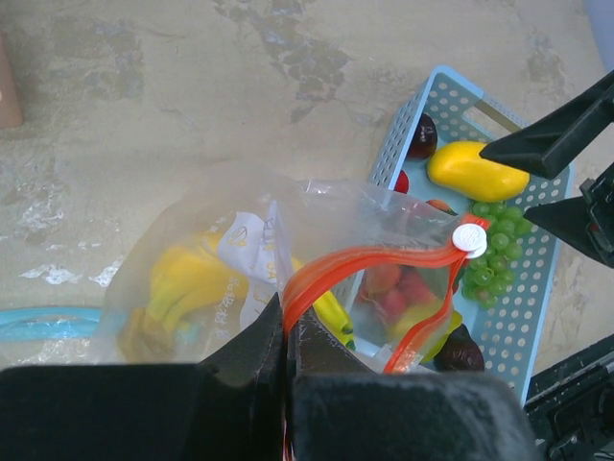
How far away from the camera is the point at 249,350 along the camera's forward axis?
0.281 ft

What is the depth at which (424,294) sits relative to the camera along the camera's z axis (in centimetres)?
36.6

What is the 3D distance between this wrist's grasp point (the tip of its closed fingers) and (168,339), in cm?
21.7

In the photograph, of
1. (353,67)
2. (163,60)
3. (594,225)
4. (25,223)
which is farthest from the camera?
(353,67)

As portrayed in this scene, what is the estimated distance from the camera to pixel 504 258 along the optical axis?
41.4 cm

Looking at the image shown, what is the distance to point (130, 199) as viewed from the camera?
33.3cm

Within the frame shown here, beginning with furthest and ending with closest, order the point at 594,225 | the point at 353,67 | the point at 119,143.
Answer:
the point at 353,67, the point at 119,143, the point at 594,225

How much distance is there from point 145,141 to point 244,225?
0.120 m

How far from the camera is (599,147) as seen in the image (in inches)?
22.87

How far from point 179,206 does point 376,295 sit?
206mm

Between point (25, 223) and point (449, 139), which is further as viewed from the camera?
point (449, 139)

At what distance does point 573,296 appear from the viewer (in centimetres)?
51.3

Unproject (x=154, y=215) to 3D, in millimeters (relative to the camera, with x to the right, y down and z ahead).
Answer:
(-143, -17, 338)

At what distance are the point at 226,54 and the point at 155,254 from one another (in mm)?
218

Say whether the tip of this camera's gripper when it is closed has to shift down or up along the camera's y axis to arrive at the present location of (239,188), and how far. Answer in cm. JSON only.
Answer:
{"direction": "up", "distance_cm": 6.9}

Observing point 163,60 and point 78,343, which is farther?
point 163,60

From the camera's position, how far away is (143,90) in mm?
350

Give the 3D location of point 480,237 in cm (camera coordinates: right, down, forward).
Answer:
(8.3, 0.2, 18.4)

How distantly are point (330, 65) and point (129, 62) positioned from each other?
21.2 cm

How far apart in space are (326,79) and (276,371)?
1.331 ft

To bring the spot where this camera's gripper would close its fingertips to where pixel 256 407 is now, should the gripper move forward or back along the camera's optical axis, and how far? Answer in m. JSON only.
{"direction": "back", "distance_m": 0.099}

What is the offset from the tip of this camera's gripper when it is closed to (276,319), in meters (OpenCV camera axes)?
(-0.002, 0.000, -0.039)

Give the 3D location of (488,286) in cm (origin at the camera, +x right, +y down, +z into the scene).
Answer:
(19.6, 5.9, 41.1)

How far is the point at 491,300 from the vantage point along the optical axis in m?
0.418

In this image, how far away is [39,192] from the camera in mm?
308

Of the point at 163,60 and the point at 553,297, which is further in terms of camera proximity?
the point at 553,297

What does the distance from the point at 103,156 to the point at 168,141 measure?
5.8 centimetres
